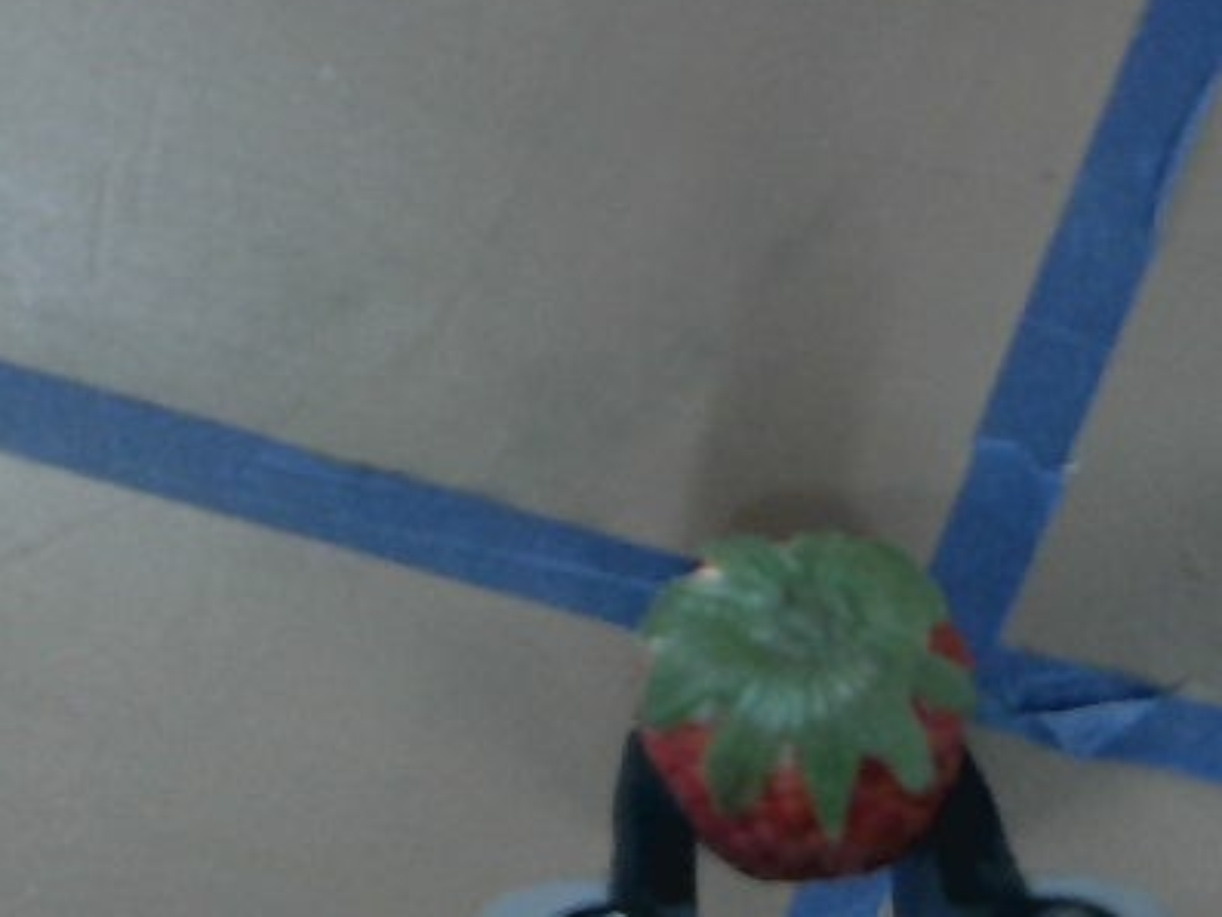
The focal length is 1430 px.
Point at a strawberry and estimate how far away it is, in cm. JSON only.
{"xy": [814, 672], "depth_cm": 13.0}
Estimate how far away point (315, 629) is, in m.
0.15
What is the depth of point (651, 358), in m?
0.14
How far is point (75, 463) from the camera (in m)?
0.15
